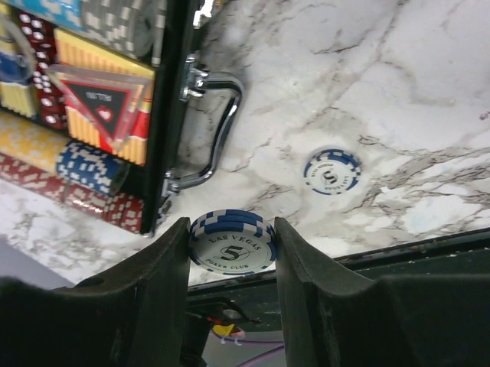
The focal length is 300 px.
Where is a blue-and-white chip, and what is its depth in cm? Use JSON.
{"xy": [223, 248], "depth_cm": 13.1}
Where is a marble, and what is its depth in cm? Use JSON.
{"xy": [381, 80], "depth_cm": 18.4}
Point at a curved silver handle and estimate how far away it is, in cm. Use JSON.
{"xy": [217, 80], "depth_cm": 18.7}
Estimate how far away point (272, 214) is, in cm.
29.8
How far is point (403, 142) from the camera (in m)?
0.210
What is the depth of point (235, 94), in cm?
20.7
